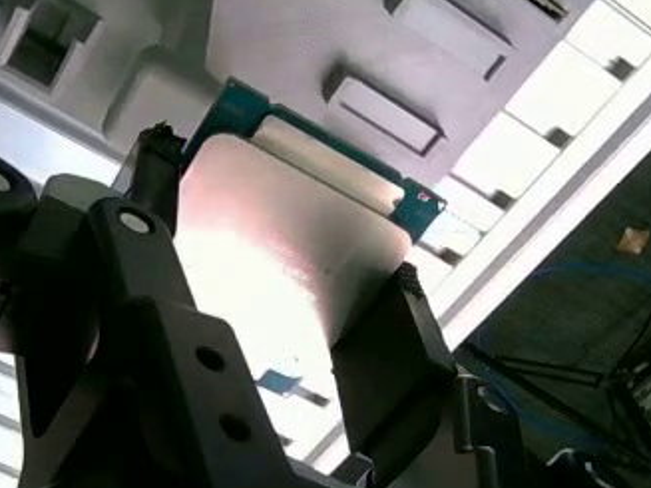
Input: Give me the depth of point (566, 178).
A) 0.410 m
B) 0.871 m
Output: A) 0.410 m
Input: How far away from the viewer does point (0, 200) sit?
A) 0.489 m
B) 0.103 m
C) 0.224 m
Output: B) 0.103 m
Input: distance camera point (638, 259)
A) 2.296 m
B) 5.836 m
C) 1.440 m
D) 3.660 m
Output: C) 1.440 m
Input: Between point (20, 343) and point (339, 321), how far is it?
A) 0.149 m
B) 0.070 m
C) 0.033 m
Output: B) 0.070 m
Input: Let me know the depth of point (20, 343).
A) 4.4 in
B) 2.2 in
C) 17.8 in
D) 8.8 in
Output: A) 4.4 in
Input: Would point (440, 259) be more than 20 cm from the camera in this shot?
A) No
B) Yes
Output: B) Yes
